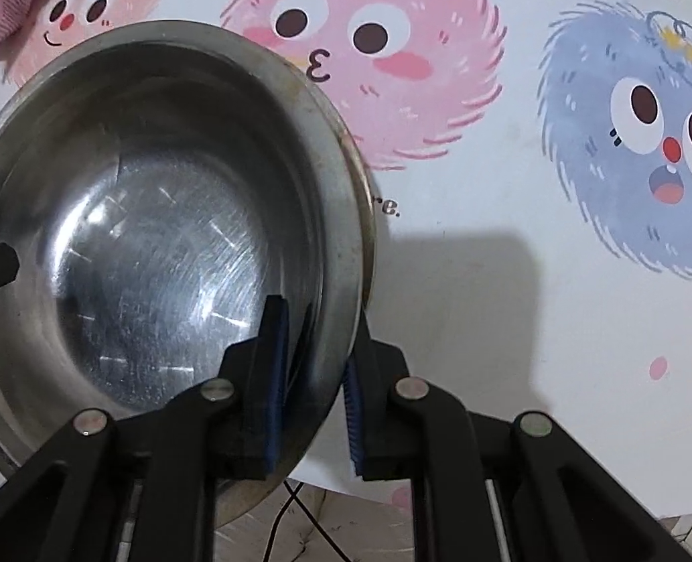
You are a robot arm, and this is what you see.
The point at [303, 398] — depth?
It's about 0.102 metres away.

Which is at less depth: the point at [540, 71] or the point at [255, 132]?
That would be the point at [255, 132].

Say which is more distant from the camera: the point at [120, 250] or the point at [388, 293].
The more distant is the point at [388, 293].

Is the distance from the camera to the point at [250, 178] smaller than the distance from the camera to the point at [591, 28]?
yes

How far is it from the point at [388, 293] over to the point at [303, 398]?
Around 0.099 metres.

